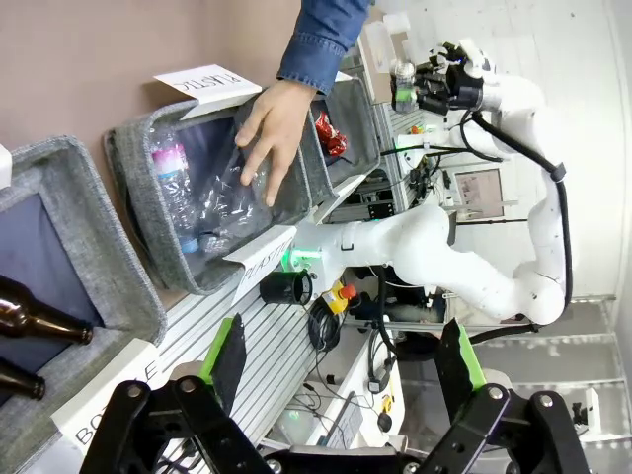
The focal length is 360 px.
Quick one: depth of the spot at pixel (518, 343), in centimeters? roughly 296 centimeters
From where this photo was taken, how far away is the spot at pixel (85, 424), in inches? roughly 10 inches
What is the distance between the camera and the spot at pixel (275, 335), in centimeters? roughly 89 centimeters
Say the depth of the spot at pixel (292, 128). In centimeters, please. roughly 50 centimeters
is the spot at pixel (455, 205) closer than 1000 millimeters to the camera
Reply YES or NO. NO
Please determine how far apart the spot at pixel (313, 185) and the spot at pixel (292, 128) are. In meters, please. roughly 0.17 meters
